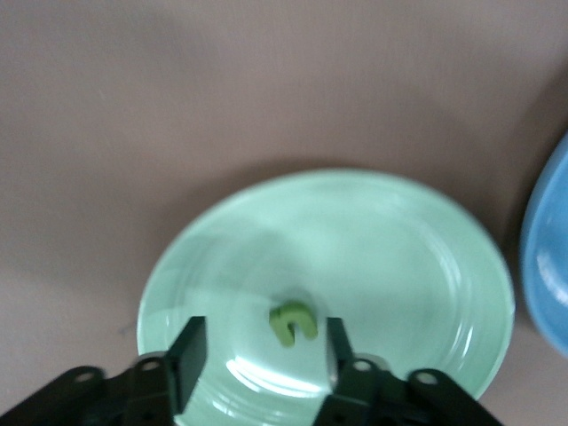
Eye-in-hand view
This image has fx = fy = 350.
A straight line from the surface at 292,390 to the small green letter seen at 292,322 would be 5.6 cm long.
In this photo, of the surface at 28,54 and the surface at 292,390, the more distant one is the surface at 292,390.
The image puts the small green letter seen at 292,322 at a depth of 20.0 cm.
